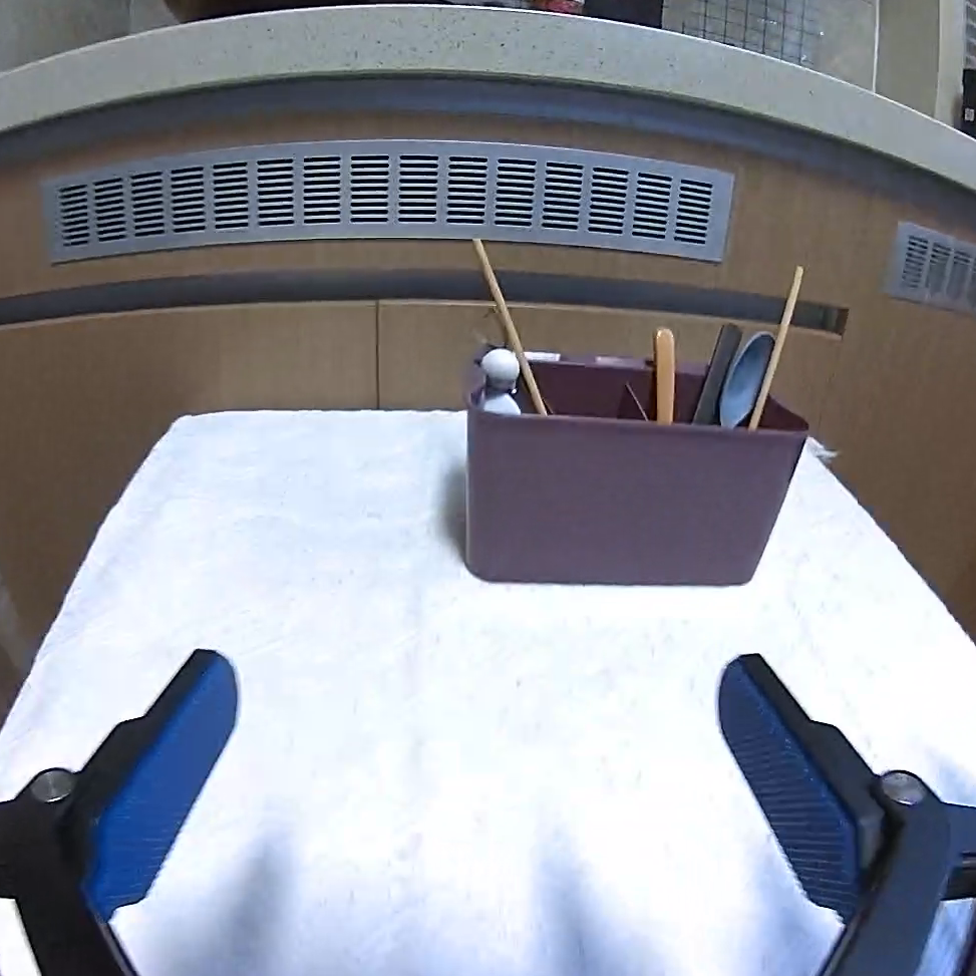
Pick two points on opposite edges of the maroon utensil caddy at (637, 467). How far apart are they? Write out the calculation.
True size ~ 13.3 cm
Edge pixels: (636, 584), (638, 360)
Size in pixels = sqrt((638 - 636)**2 + (584 - 360)**2) = 224 px
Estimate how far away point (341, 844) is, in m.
0.206
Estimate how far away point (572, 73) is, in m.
0.378
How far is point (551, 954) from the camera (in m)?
0.170
